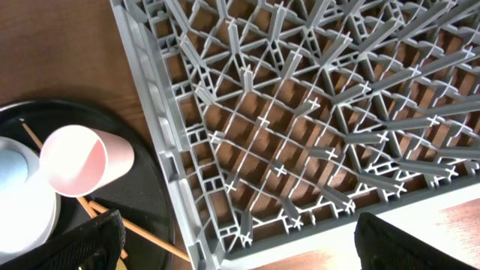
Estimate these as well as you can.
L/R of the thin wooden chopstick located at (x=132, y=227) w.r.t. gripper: Left.
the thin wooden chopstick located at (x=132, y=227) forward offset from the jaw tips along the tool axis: 17.2 cm.
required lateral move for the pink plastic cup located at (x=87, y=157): Left.
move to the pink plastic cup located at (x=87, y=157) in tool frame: 19.8 cm left / 8.7 cm down / 20.2 cm forward.
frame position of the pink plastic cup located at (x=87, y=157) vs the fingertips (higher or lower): Higher.
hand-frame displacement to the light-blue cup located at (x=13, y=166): 31.5 cm left / 10.9 cm down / 21.4 cm forward.
